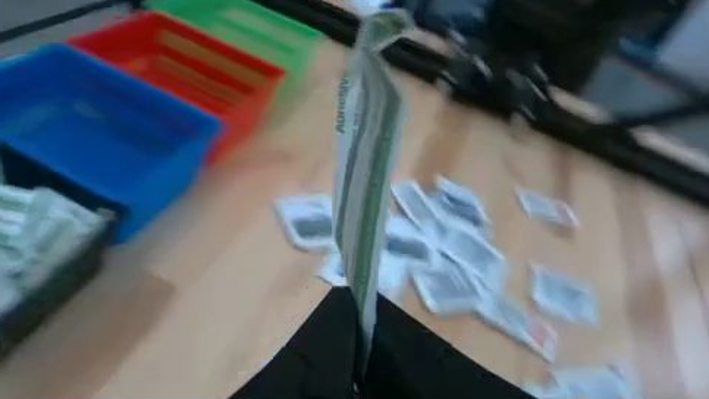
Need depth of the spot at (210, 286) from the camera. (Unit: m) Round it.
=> 0.30 meters
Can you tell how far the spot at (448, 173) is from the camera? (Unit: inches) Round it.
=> 20 inches
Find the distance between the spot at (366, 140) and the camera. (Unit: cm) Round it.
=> 10 centimeters
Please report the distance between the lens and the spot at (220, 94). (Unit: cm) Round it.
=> 46 centimeters
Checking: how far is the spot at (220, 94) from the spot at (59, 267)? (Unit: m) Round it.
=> 0.27 meters
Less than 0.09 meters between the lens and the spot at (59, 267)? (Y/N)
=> N
